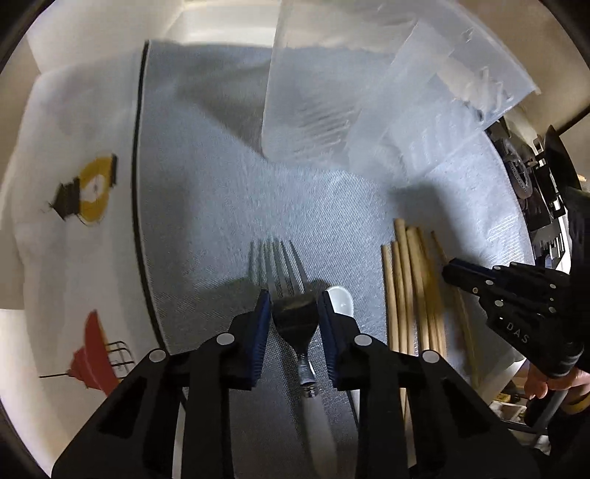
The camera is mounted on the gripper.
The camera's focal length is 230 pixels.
depth to the spot at pixel x=128, y=245: 12.4 centimeters
closer to camera (the spot at pixel x=412, y=167 vs the spot at pixel x=220, y=268): the spot at pixel x=220, y=268
the spot at pixel x=183, y=293 → the spot at pixel x=412, y=167 length: 19.1 centimeters
true distance the spot at pixel x=128, y=245 to the spot at pixel x=174, y=161: 7.2 centimeters
the spot at pixel x=183, y=293 camera distance: 12.8 centimeters
